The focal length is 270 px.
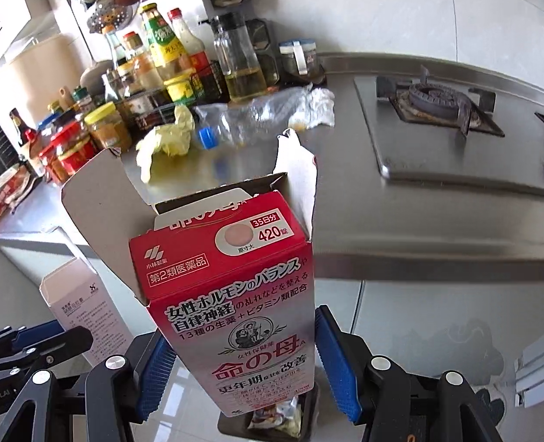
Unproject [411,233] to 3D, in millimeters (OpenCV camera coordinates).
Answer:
(121, 8, 209)

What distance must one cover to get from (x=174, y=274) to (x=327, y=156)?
275mm

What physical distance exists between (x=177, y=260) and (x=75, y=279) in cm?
12.6

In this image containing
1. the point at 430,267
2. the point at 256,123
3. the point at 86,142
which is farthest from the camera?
the point at 86,142

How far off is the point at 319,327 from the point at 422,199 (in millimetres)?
195

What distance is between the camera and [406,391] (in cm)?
5.7

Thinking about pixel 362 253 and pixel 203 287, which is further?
pixel 362 253

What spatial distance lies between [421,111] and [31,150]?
0.826 metres

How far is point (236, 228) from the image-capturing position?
8.6 cm

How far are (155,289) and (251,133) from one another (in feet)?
1.136

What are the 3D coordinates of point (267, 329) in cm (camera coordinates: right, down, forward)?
(-0.1, 4.0, 9.3)

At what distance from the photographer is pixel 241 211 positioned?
0.298 ft

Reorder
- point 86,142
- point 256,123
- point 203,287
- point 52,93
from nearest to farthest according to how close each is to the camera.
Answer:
1. point 203,287
2. point 256,123
3. point 86,142
4. point 52,93

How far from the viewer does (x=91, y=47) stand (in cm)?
49.1

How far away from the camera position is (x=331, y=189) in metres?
0.267

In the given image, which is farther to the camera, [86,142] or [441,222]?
[86,142]

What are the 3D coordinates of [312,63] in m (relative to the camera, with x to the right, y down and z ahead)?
(0.100, -0.362, 0.534)

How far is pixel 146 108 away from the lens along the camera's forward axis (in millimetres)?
479

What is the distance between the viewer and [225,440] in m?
0.684

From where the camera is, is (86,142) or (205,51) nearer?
(86,142)

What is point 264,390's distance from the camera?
0.385 ft

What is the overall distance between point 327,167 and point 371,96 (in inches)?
9.39

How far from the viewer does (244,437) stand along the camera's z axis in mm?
458
